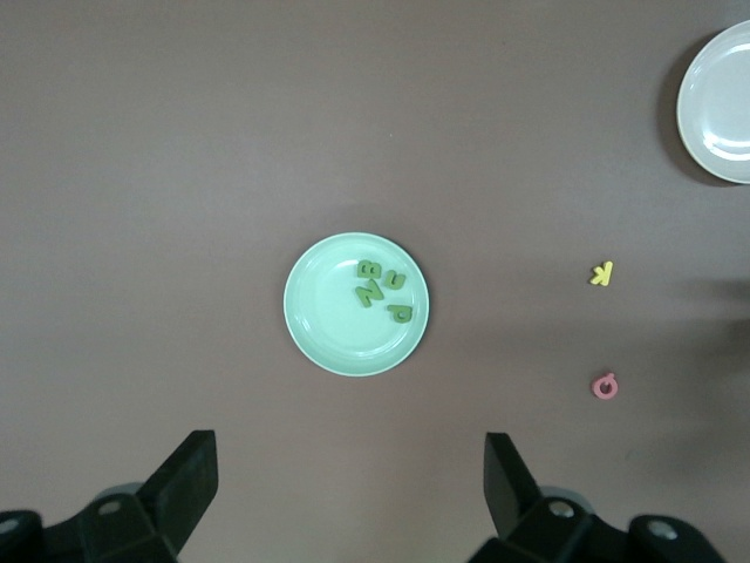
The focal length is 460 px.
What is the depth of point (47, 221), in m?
0.651
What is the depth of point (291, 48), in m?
0.604
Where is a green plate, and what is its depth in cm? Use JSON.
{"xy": [358, 333], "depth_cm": 64.9}
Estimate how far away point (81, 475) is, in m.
0.703
